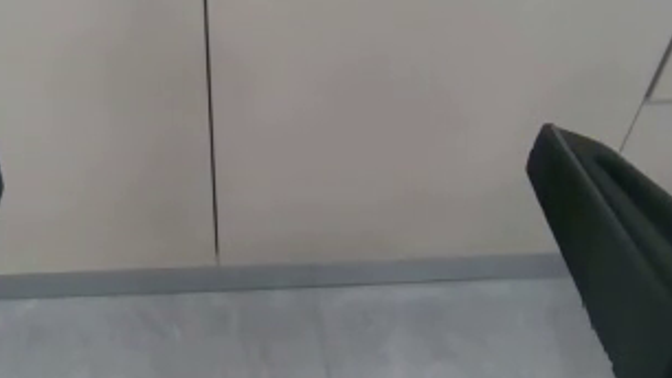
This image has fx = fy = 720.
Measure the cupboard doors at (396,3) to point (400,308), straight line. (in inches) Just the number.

18.2

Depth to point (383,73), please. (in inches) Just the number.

26.1

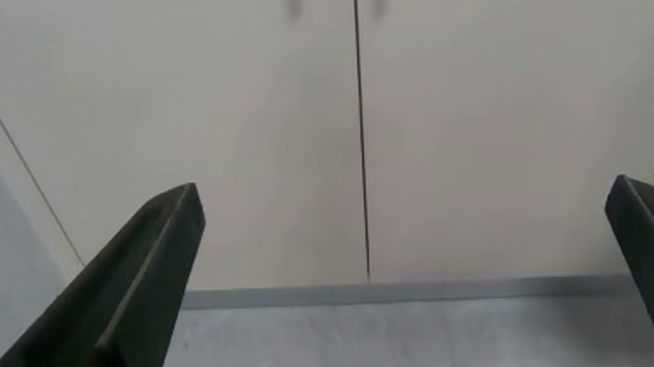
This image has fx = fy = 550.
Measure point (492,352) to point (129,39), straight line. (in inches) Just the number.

26.7

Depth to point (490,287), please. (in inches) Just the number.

36.0

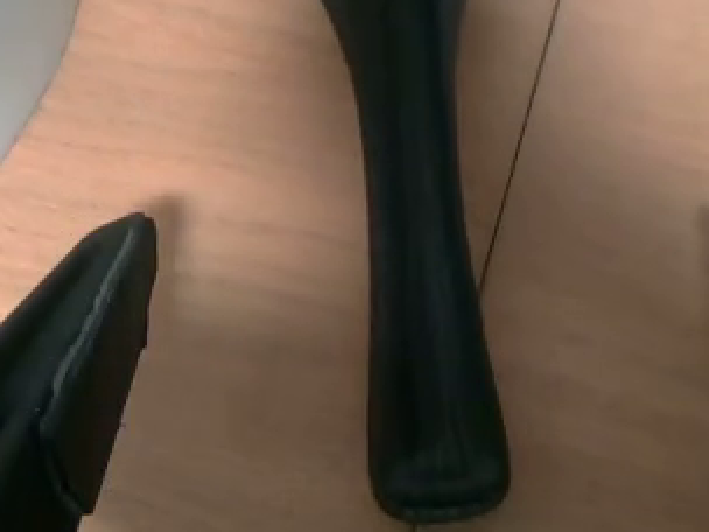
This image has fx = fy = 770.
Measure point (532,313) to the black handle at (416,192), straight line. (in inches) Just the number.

1.3

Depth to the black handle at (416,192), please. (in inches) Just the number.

5.5

